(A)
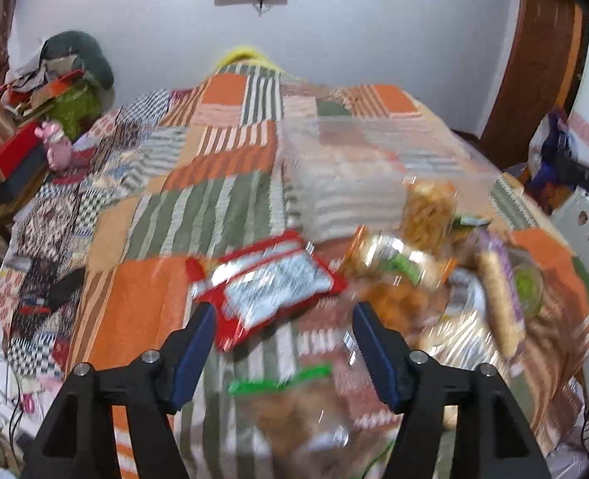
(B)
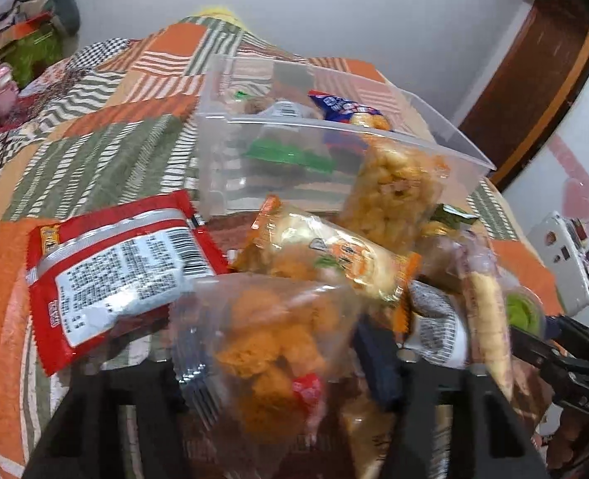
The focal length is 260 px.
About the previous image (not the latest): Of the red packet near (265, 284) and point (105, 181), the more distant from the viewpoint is point (105, 181).
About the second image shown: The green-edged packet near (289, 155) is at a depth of 13.9 centimeters.
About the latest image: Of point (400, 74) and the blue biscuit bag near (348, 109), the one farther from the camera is point (400, 74).
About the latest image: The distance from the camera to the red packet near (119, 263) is 10.0 centimeters.
